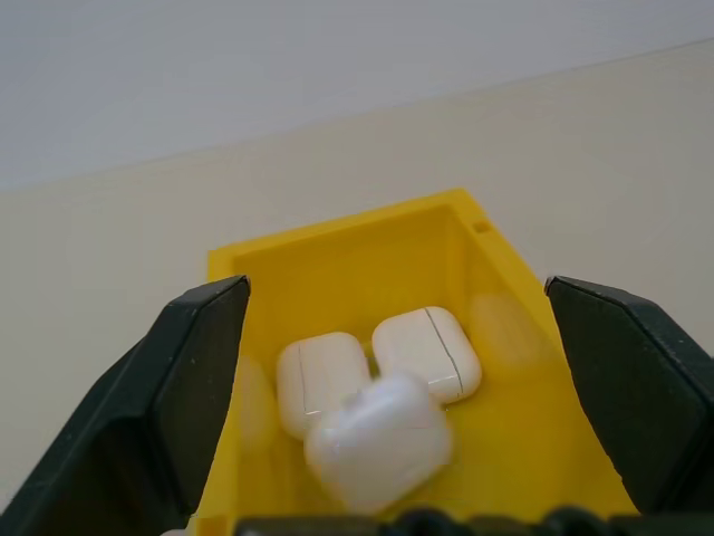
what's the gap in depth from the surface at column 695, row 461 to the surface at column 453, row 213
[mm] Answer: Around 123 millimetres, I think.
When you look at this picture and think about how far things are from the camera, which would you say is nearer, the surface at column 208, row 147 or the surface at column 434, row 198? Answer: The surface at column 434, row 198 is closer.
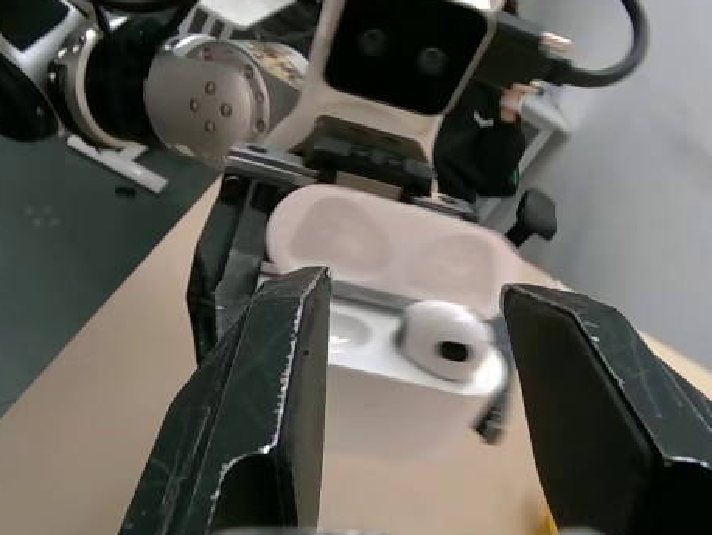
what's the gap in depth from the surface at column 232, row 266 to the surface at column 131, row 288
[mm] Answer: Around 225 millimetres, I think.
When you look at this picture and think about how far things are from the camera, which would you say is nearer, the surface at column 378, row 218 or the surface at column 310, row 302? Answer: The surface at column 310, row 302 is closer.
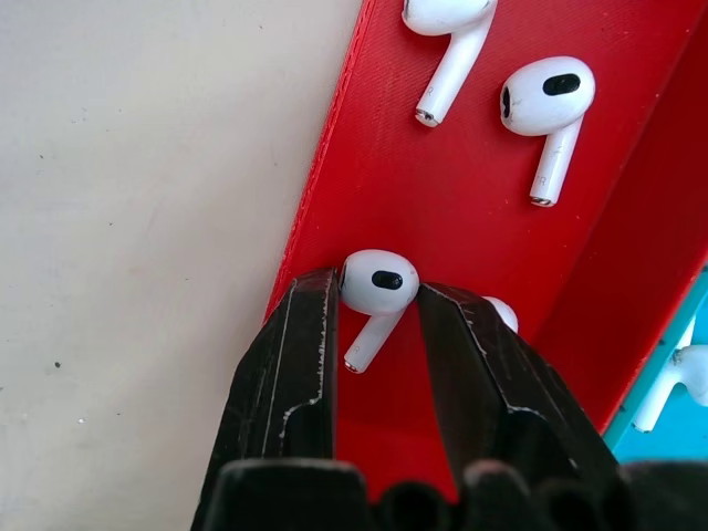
what's the gap in depth from the surface at column 663, row 315 to the surface at column 63, row 393
[mm] Answer: Around 29 millimetres, I think.
